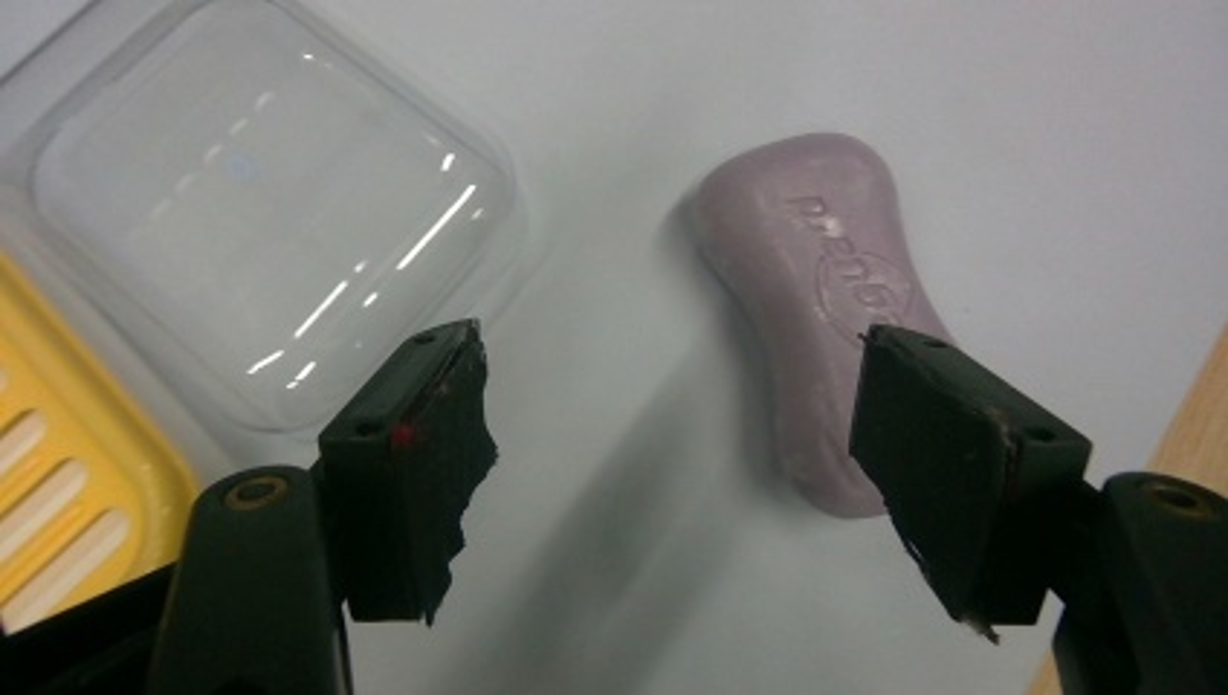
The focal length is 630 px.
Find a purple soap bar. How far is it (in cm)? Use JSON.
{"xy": [800, 209], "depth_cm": 14.5}
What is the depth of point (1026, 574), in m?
0.07
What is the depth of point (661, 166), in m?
0.18
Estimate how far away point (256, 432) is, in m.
0.17
